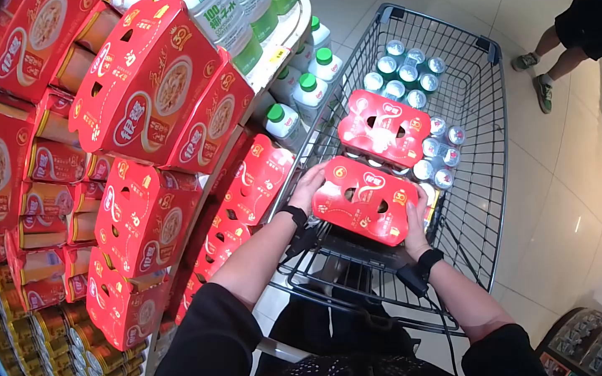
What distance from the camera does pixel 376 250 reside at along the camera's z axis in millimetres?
597

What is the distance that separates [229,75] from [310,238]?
34.0 cm

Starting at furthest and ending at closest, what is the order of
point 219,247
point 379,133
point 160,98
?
point 219,247
point 379,133
point 160,98

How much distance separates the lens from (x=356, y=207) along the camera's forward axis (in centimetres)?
48.9

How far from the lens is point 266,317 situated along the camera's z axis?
4.340ft

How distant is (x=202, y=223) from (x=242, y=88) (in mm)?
377

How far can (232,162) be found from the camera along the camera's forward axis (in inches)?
23.27

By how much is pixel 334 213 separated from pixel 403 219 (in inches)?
5.35

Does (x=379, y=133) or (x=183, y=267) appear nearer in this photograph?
(x=379, y=133)

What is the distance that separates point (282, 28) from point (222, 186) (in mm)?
378

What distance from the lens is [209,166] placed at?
433 mm

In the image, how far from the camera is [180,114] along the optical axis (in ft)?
1.006

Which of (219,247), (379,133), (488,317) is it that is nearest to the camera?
(488,317)

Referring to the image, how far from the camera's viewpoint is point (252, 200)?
0.594 m

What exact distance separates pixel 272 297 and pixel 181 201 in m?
1.173

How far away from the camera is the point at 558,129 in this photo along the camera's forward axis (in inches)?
42.12

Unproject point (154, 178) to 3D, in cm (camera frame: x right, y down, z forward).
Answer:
(-21.6, -1.4, 33.3)

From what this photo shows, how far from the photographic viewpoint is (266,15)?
409 mm

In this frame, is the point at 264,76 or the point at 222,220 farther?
the point at 222,220

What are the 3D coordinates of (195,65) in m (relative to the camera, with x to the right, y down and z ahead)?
(-0.139, -0.152, 0.280)

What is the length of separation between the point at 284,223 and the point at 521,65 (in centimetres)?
188.5

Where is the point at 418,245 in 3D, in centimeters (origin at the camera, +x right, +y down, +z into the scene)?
(22.9, 11.5, 46.3)

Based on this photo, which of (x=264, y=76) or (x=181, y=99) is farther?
(x=264, y=76)
